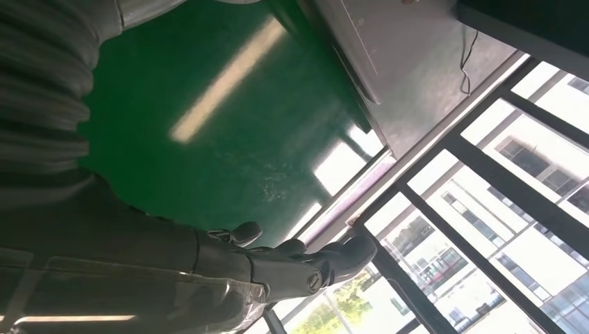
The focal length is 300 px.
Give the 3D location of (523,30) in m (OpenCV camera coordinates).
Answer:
(0.252, -0.153, 0.324)

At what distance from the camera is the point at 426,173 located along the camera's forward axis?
2293 millimetres

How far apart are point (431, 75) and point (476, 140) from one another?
2.046 meters

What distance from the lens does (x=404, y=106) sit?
529mm

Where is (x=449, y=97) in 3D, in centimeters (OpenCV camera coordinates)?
(31.9, -15.0, 60.9)

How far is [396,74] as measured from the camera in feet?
1.311

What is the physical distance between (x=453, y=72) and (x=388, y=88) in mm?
222

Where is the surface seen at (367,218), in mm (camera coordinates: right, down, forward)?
(603, 382, 2425)

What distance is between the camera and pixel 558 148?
6.532 feet

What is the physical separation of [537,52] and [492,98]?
7.321 ft

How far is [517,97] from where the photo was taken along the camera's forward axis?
2.095m

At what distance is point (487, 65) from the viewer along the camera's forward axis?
0.606 meters

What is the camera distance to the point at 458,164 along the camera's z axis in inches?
87.60

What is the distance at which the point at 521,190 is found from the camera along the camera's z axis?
2.001 meters

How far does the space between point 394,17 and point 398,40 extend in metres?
0.036

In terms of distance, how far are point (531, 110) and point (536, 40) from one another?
7.243 ft

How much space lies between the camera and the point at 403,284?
88.96 inches
